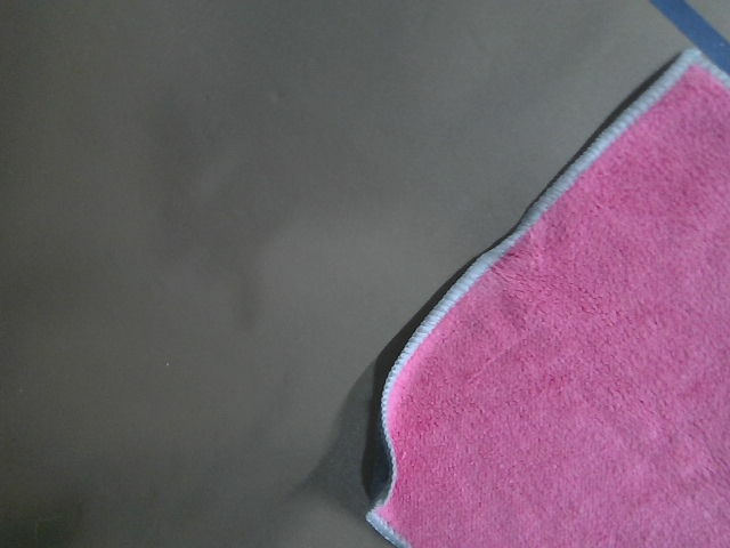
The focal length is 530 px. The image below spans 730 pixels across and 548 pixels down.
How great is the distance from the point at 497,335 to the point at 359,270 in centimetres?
6.7

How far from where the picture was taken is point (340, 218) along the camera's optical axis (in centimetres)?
23.0

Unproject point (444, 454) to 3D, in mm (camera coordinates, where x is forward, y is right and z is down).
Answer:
(240, 36, 80)

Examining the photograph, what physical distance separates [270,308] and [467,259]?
8.9 centimetres

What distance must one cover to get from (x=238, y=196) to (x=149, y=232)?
0.04m

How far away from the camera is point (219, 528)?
24.3cm

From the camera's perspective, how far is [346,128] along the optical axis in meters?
0.23

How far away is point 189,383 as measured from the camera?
0.24m

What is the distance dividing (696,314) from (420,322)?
0.395ft

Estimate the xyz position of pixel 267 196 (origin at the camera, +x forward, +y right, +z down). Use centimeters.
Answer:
(22.9, -4.2, -3.5)

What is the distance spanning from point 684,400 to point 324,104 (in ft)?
0.67

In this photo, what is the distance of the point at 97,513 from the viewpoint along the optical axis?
24.1cm

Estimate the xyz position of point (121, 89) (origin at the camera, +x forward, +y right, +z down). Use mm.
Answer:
(224, -103, -79)

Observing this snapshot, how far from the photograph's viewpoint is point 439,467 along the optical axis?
24.1 cm

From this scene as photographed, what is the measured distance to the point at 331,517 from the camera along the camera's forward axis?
0.796ft

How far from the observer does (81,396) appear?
9.32 inches

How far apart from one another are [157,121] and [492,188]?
0.15 meters

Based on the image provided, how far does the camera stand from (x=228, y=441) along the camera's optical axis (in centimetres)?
23.9
